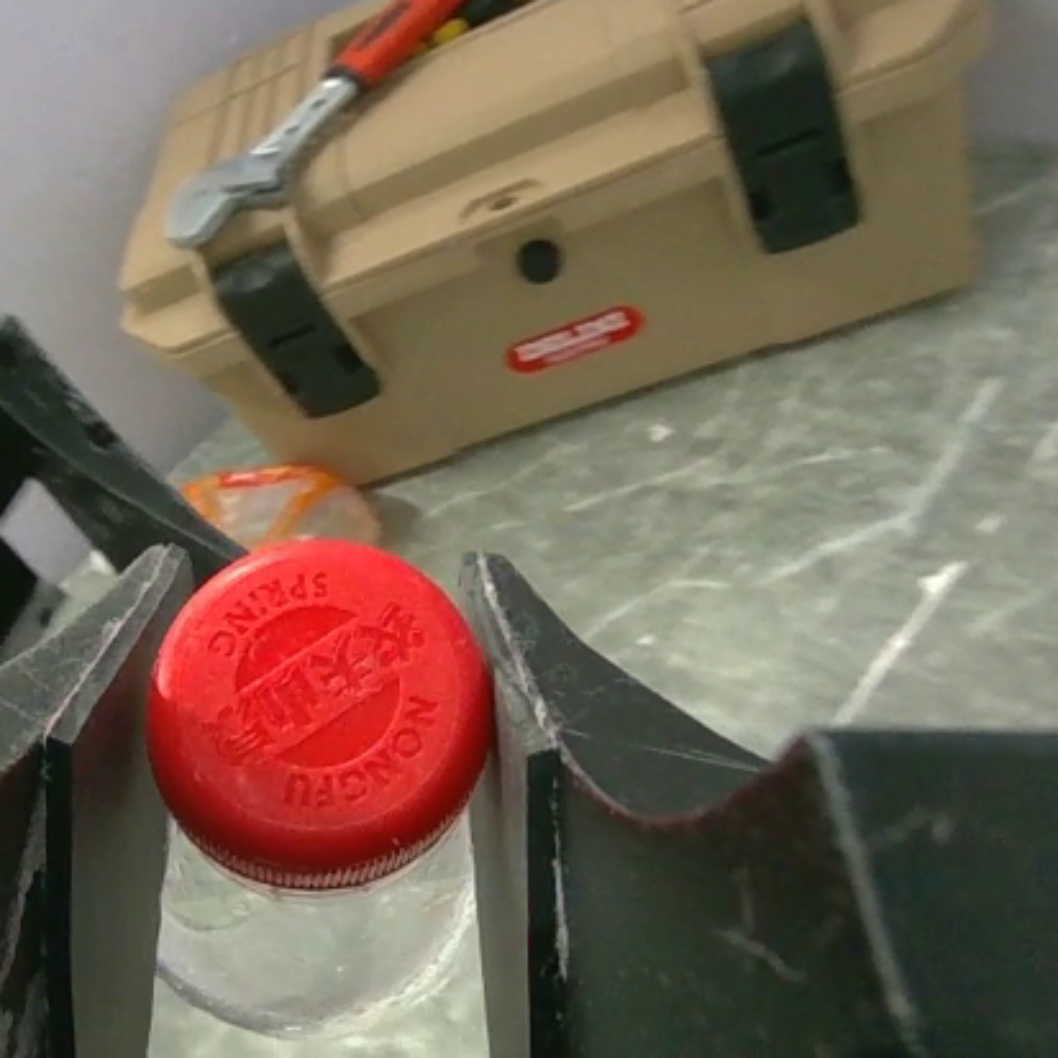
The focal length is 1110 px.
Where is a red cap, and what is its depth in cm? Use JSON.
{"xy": [324, 698], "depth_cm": 10.0}
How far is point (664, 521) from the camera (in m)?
0.59
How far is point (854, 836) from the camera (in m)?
0.03
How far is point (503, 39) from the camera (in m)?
0.56
